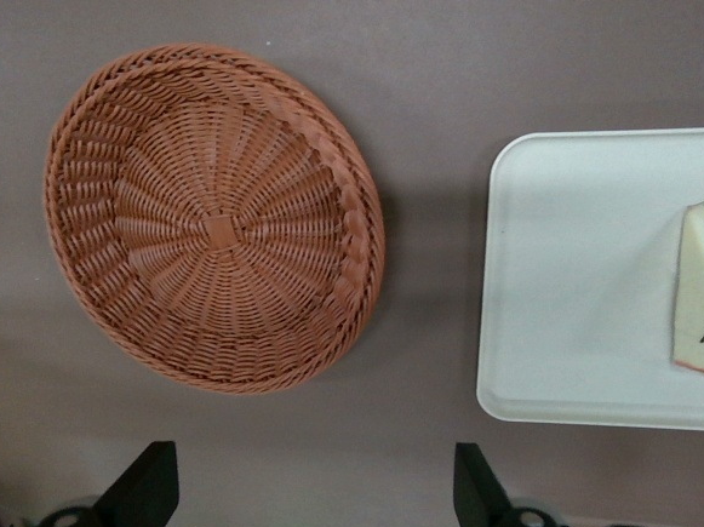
Tell me how far into the scene the basket sits, measured from the camera.

The basket has a depth from the camera of 41.6cm.

So how far is the tray at (587, 206) from the basket at (212, 208)?

The tray at (587, 206) and the basket at (212, 208) sit about 31.8cm from each other.

If I'm looking through this camera, how far away is the tray?

In camera coordinates, the tray has a depth of 38.2cm.

